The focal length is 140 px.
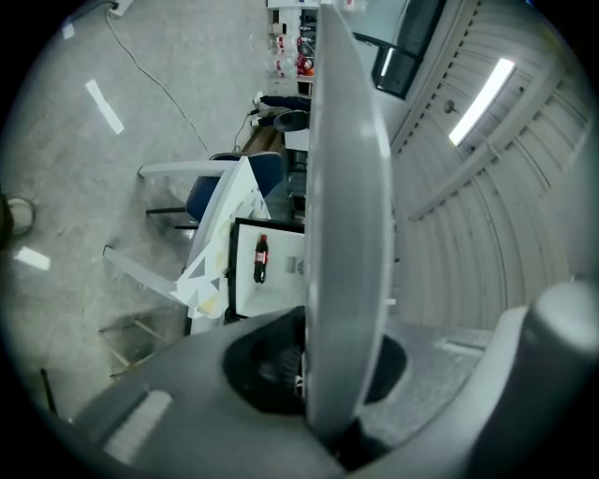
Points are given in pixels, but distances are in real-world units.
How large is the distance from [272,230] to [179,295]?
384 mm

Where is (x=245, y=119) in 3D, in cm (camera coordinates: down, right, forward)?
(-180.6, -87.2, 167.8)

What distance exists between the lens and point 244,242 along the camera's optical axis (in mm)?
584

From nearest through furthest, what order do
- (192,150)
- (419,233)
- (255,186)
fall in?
(255,186)
(192,150)
(419,233)

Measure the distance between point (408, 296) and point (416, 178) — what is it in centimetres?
230.5

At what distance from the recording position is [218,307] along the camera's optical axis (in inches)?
19.91

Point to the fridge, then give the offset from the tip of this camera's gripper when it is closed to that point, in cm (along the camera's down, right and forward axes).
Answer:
(280, 282), offset (20.5, -14.2, 68.8)

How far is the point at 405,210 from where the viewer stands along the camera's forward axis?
2.446 m

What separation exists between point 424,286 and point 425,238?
82.9cm

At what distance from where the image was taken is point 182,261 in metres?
1.174

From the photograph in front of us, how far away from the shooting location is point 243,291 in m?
0.623

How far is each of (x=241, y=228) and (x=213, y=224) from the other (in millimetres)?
111

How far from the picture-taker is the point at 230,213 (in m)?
0.543

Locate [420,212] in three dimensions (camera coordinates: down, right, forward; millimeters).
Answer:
(-452, 2103, 2083)

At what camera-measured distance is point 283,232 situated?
1.769 ft

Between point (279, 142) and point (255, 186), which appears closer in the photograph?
point (255, 186)

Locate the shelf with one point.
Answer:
(299, 42)

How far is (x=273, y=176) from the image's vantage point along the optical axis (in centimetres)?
98.3

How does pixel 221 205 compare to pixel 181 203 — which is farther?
pixel 181 203
